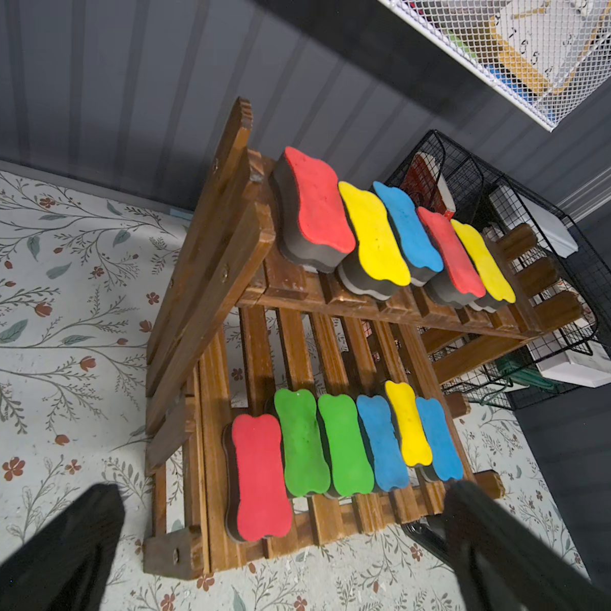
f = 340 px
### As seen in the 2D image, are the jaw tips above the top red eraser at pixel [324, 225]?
No.

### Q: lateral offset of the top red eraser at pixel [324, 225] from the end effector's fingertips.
0.024 meters to the right to line up with the top red eraser at pixel [324, 225].

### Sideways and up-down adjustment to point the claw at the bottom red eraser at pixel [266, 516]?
0.007 meters to the left and 0.112 meters down to line up with the bottom red eraser at pixel [266, 516].

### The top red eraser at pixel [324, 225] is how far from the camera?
Roughly 0.175 meters.

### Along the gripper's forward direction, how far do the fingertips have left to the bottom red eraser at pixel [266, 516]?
Around 0.069 meters forward.

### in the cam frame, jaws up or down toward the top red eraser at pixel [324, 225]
Move the hand up.

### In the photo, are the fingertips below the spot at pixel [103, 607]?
No.

